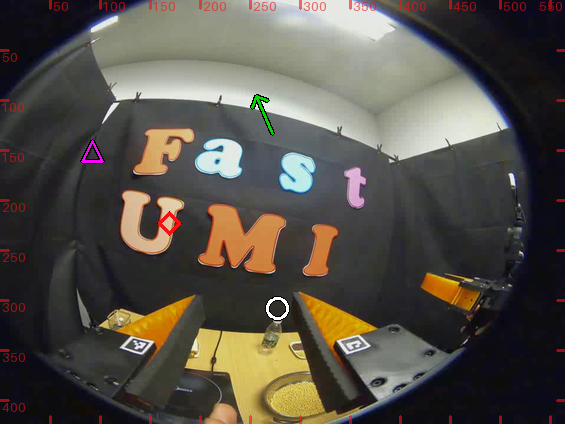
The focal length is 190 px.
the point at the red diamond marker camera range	0.72 meters.
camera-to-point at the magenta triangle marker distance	0.59 meters.
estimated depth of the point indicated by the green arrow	1.82 meters.
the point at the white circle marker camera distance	0.83 meters.
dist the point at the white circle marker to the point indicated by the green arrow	2.33 meters.
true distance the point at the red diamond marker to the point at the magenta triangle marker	0.72 meters.
